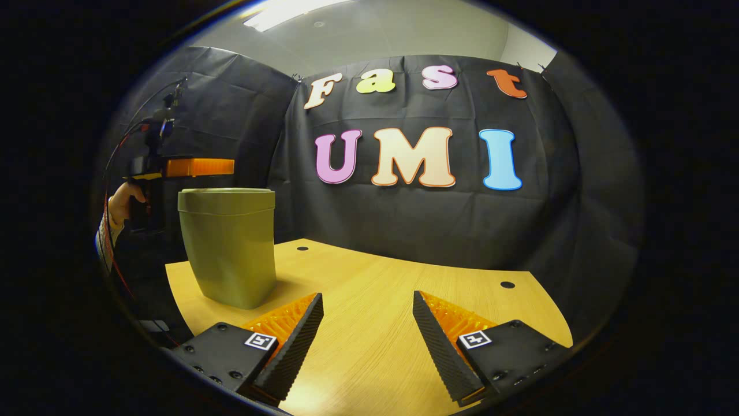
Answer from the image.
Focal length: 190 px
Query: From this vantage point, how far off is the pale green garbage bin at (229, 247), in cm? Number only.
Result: 29.0
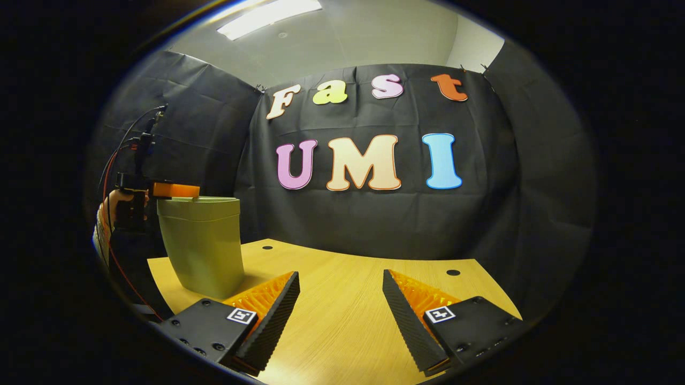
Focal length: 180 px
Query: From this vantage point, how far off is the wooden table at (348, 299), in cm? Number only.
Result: 39.6
